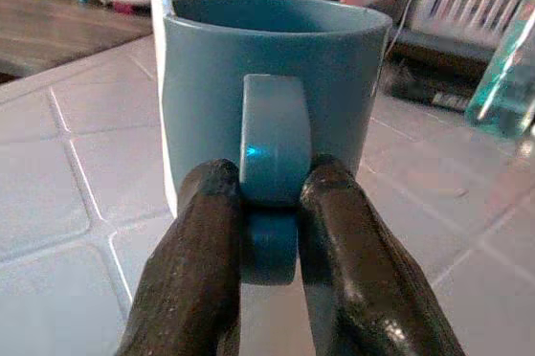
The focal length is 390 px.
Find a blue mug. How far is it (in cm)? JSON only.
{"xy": [268, 78], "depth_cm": 10.4}
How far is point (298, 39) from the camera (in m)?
0.104
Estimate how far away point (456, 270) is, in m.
0.199
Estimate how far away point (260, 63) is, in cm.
10.7
